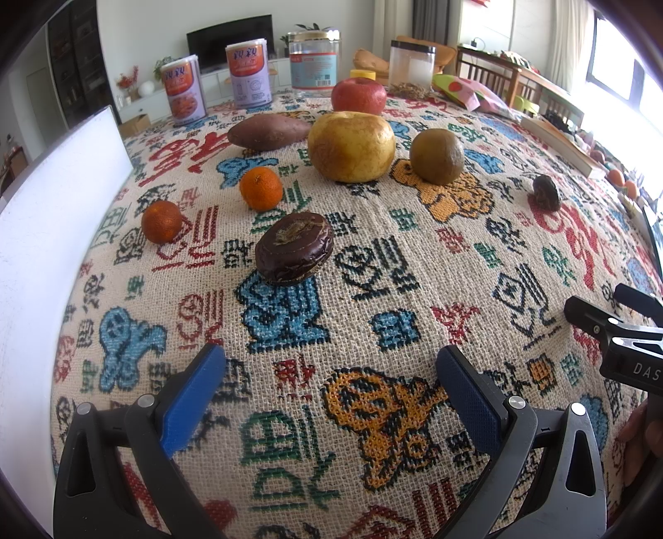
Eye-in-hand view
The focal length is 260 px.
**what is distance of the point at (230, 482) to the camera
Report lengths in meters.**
0.075 m

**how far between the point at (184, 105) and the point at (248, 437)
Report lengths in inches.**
17.3 in

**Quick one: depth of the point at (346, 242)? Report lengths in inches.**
6.0 in

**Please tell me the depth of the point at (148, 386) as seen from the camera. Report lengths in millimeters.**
97 mm

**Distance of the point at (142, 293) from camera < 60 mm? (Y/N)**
N

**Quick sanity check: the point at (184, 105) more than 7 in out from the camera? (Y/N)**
Y

